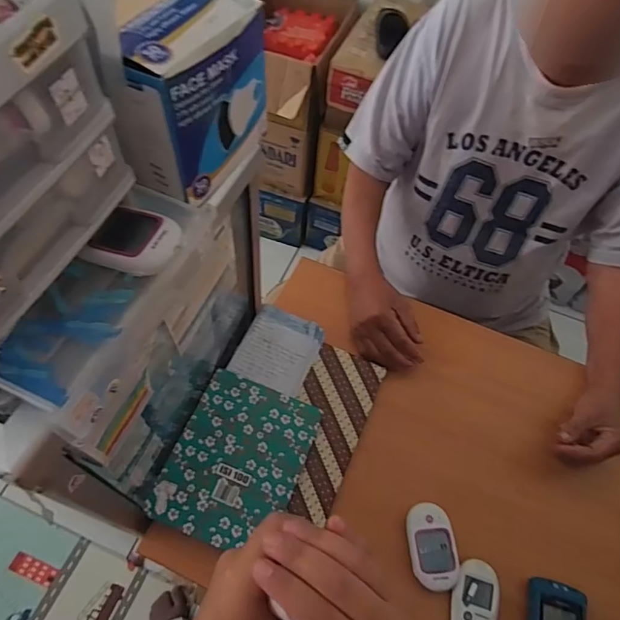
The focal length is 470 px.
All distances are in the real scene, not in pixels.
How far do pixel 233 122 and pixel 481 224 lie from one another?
1.700 feet

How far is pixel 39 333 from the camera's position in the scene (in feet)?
1.098

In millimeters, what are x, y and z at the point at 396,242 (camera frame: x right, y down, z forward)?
(164, -127, 909)

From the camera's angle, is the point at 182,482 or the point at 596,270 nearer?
the point at 182,482

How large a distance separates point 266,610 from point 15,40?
0.318 m

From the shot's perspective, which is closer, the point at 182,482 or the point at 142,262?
the point at 142,262

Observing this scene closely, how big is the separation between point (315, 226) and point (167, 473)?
1197 millimetres

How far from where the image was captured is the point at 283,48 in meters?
1.382

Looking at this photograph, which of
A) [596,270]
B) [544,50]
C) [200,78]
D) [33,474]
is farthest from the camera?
[596,270]

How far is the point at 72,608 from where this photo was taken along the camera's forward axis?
1.108 meters

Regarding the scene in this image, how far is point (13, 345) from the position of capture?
0.321 meters

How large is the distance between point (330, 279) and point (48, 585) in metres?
1.090

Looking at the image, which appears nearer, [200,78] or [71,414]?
[71,414]

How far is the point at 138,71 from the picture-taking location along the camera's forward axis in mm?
324

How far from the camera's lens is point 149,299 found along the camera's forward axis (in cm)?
32.1

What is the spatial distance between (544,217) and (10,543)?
145.3 cm

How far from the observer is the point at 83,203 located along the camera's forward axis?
12.82 inches

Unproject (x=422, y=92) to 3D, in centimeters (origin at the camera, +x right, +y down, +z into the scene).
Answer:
(17.1, -32.9, 74.0)

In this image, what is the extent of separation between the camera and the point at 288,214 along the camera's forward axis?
5.218 ft

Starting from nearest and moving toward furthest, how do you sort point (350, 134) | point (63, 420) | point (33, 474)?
point (63, 420), point (33, 474), point (350, 134)

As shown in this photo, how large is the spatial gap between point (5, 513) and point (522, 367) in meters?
1.329

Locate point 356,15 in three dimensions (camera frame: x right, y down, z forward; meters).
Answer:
(0.126, -0.815, 1.359)

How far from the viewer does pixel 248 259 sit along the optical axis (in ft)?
1.959
